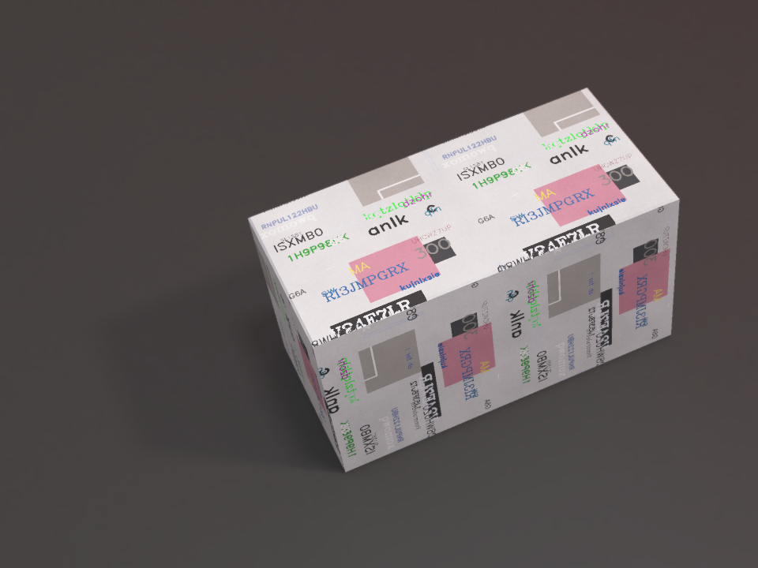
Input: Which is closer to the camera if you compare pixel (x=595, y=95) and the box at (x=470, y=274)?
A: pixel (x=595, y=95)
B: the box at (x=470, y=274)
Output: B: the box at (x=470, y=274)
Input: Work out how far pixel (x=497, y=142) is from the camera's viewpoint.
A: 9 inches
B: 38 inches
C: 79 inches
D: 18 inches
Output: D: 18 inches
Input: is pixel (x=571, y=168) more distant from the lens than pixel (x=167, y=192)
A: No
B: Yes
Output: A: No
